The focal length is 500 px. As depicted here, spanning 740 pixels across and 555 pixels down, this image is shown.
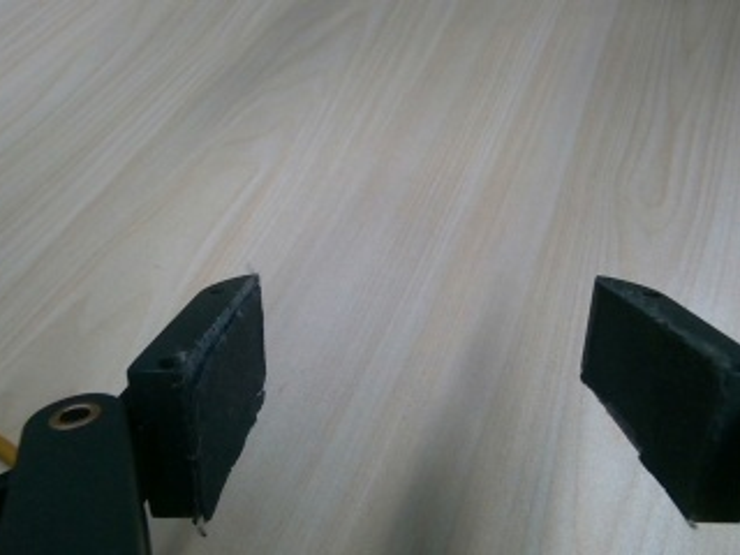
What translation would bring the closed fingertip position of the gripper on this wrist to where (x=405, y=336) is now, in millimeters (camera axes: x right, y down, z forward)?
(0, 13, 60)

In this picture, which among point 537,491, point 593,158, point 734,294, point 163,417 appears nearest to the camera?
point 163,417

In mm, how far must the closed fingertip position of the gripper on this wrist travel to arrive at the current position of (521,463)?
68

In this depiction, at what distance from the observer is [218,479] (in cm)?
7.8

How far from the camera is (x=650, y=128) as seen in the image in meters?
0.218

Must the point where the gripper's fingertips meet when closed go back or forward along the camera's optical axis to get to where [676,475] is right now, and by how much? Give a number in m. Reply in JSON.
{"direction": "back", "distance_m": 0.036}

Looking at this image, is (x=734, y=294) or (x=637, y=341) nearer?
(x=637, y=341)

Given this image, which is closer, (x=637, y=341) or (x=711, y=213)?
(x=637, y=341)

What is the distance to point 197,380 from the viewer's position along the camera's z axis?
7.1 centimetres

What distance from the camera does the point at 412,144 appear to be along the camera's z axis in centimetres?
22.3

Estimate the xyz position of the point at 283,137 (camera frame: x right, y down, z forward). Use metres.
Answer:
(-0.040, -0.064, 0.232)

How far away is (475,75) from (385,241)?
0.361 ft

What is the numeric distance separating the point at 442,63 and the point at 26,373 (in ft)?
0.739

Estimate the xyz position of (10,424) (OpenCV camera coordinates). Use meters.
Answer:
(-0.119, 0.049, 0.168)

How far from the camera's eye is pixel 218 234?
0.204 metres

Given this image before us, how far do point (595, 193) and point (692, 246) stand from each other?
0.041 meters

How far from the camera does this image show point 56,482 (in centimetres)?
5.6

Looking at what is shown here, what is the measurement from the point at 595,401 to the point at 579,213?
0.076 m

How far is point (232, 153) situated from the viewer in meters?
0.229

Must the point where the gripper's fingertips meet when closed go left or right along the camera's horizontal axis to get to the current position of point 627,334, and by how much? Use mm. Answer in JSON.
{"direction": "right", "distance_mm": 34}

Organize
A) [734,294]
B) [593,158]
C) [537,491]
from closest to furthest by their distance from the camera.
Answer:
1. [537,491]
2. [734,294]
3. [593,158]

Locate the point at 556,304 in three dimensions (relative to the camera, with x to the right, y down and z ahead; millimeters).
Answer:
(66, 9, 176)

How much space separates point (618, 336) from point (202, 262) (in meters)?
0.154

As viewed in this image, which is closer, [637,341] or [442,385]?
[637,341]

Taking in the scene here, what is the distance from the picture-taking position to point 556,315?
0.567 feet

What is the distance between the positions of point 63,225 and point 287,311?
110 mm

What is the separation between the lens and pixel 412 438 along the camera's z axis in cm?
15.5
